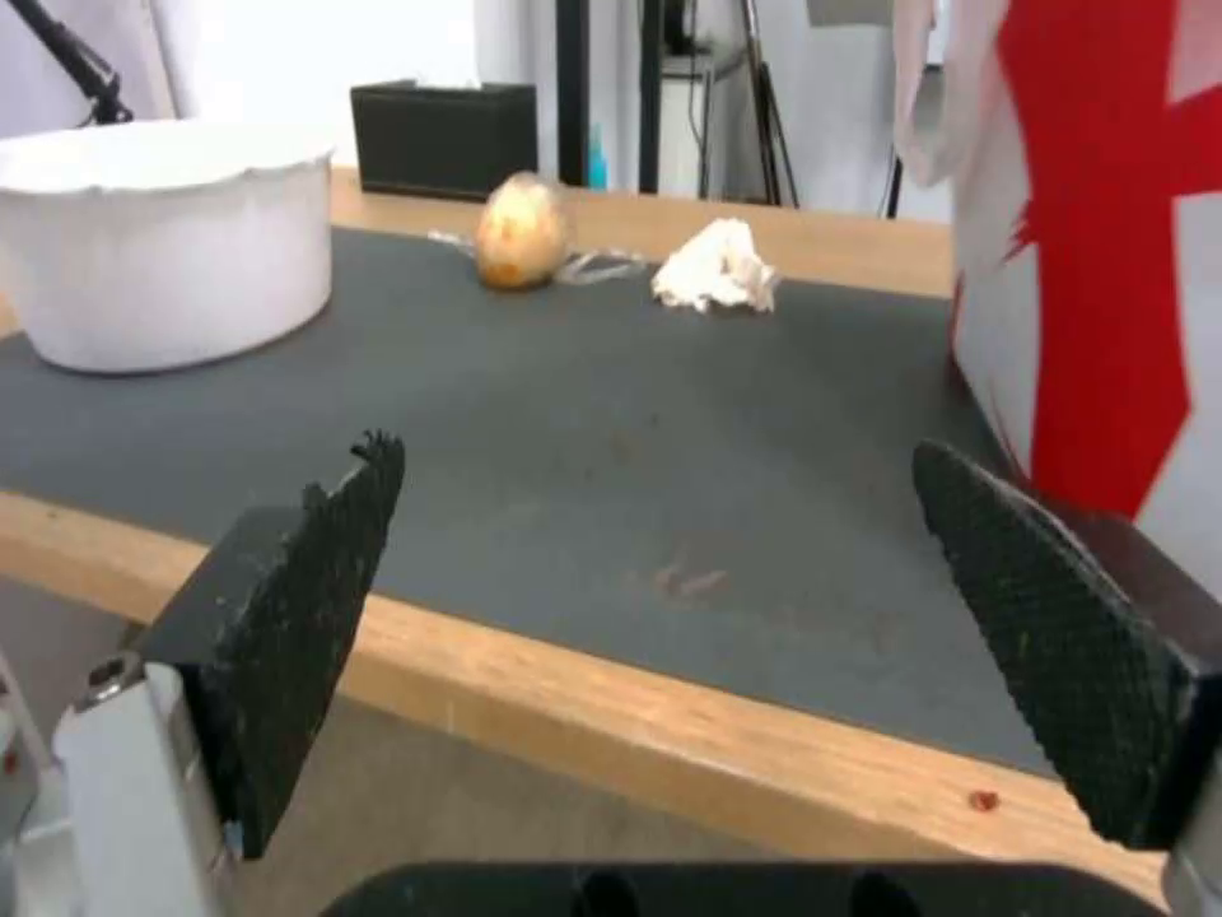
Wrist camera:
Could you tell me the width of the beige ball at <518, 231>, in inches?
3.1 in.

How much distance separates the camera from the dark mat at <572, 420>, in inches?
14.3 in.

Give an estimate of the distance between the dark mat at <572, 420> and the crumpled tissue at <717, 266>. I need it in inches.
8.6 in.

How long is the crumpled tissue at <717, 266> please, in inches?
3.4 in.

